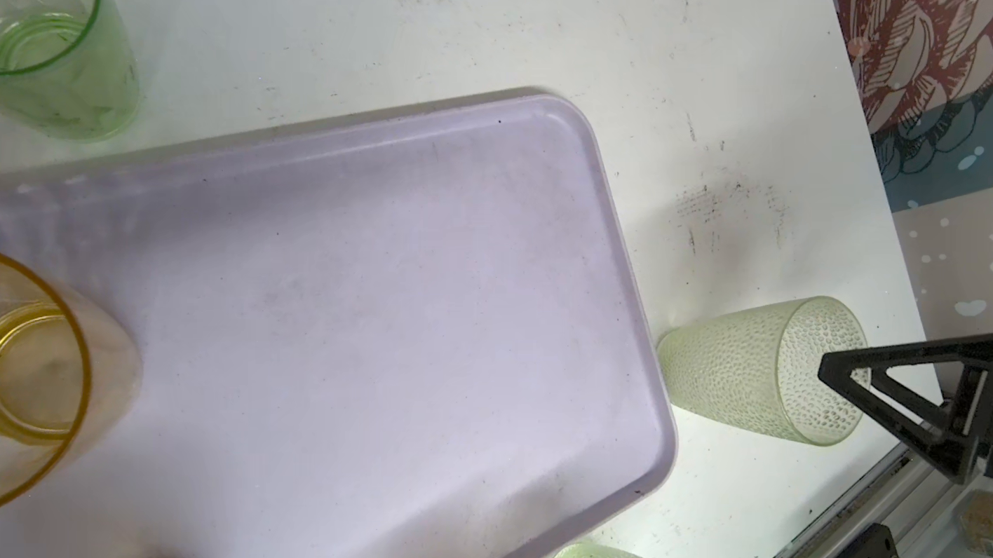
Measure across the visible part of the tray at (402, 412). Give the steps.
Real size ≈ 33.9 cm
Edge pixels: (65, 468), (645, 326)
Apparent size = √((645 - 65)² + (468 - 326)²) = 597 px
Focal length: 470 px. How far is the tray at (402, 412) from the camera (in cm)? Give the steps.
Depth = focal length × real size / apparent size = 470 × 33.9 / 597 = 26.7 cm
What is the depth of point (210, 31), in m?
0.254
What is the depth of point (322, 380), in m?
0.267
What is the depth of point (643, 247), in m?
0.358
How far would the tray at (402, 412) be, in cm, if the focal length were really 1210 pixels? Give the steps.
Depth = focal length × real size / apparent size = 1210 × 33.9 / 597 = 68.7 cm
